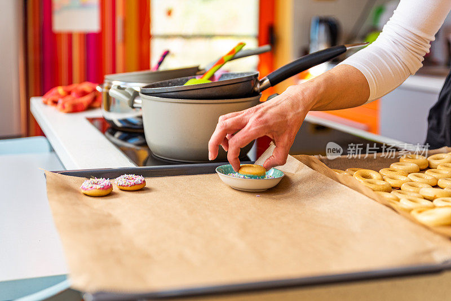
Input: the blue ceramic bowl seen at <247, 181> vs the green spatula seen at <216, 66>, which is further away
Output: The green spatula.
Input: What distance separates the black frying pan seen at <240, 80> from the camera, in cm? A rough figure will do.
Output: 131 centimeters.
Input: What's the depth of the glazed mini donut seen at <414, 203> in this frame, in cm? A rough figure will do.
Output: 108 centimeters.
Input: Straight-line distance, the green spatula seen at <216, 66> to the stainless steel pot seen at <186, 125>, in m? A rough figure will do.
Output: 0.20 meters.
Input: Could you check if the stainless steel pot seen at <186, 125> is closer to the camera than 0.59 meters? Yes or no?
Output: No.
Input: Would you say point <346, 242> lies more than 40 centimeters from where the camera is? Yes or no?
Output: Yes.
